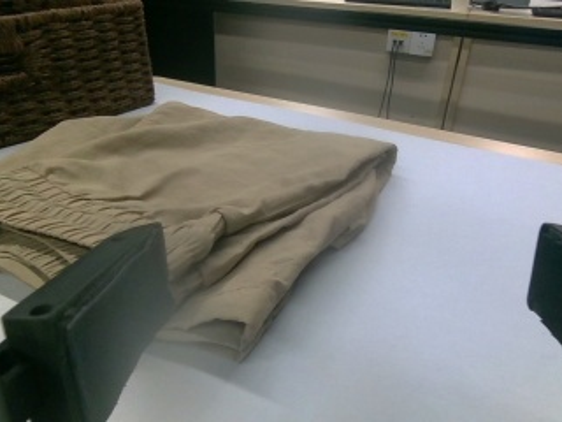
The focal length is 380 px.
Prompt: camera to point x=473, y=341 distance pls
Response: 18.4 centimetres

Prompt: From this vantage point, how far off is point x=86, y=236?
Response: 21.9 centimetres

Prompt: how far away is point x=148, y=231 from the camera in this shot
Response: 8.6 centimetres

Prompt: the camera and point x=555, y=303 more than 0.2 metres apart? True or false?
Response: false

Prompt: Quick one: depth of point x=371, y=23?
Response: 113.0 centimetres

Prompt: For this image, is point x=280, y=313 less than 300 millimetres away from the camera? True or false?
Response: true

